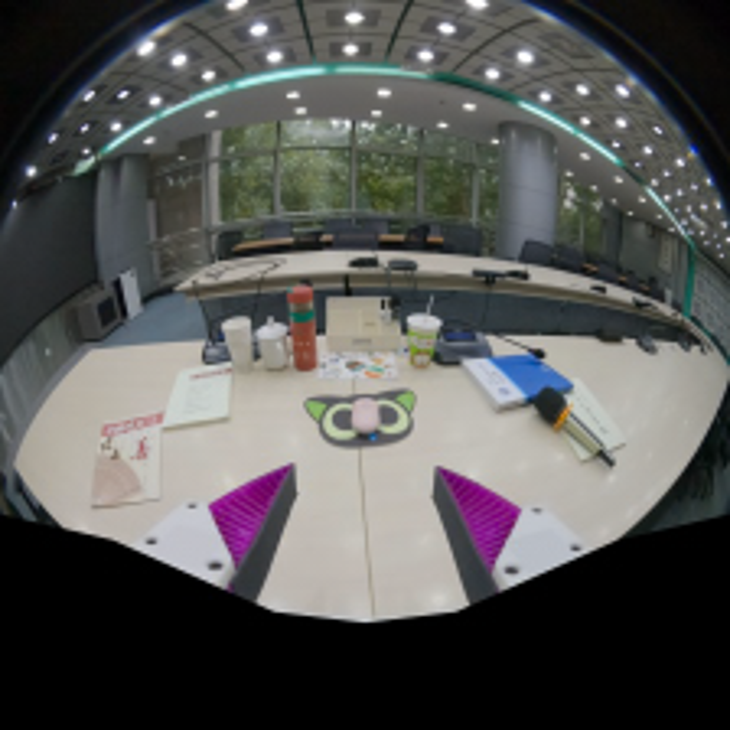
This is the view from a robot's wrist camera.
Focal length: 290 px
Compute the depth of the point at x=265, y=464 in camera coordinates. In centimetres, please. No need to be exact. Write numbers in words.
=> forty-eight centimetres
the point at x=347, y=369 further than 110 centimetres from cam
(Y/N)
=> N
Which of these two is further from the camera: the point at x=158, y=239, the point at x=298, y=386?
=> the point at x=158, y=239
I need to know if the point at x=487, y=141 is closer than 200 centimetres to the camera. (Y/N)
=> N
